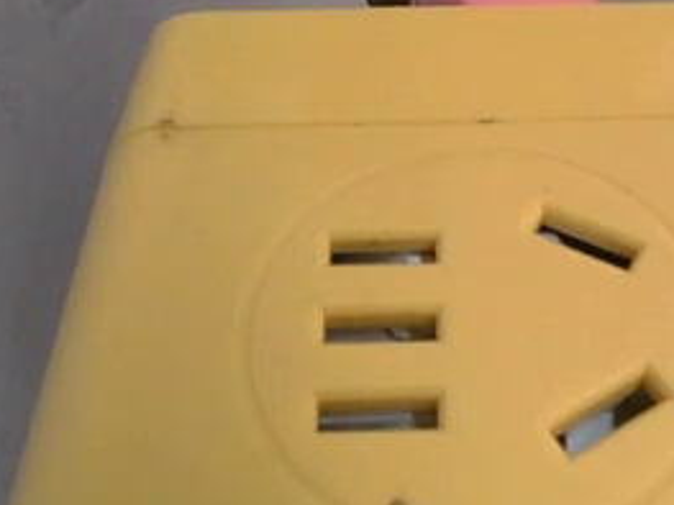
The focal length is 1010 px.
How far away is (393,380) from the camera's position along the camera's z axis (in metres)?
0.063

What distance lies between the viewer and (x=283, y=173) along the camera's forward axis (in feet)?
0.246

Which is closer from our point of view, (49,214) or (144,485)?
(144,485)

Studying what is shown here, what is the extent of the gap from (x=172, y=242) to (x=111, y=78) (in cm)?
35.1

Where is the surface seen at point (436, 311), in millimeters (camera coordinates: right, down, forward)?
(7, 4, 66)

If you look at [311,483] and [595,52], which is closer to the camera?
[311,483]

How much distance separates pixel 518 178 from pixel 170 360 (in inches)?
1.07

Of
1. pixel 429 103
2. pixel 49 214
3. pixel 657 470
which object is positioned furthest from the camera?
pixel 49 214

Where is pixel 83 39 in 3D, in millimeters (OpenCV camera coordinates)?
(-102, -87, 421)

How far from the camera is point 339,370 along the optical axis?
6.4cm

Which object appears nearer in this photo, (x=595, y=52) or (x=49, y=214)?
(x=595, y=52)

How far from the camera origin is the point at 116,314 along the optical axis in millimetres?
69

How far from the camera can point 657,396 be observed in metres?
0.060

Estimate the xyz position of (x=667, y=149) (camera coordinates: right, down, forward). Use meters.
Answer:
(0.025, -0.008, 0.072)

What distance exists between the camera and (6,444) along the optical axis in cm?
33.3

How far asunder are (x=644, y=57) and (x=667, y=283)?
0.91 inches

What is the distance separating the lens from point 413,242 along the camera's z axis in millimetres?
70

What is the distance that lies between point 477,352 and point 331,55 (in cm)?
3.1

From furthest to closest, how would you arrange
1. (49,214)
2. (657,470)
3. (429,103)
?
(49,214)
(429,103)
(657,470)

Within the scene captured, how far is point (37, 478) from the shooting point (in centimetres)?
6.3

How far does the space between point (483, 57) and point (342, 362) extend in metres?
0.030

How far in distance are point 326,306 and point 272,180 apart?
12 millimetres

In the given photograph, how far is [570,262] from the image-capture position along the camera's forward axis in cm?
6.6
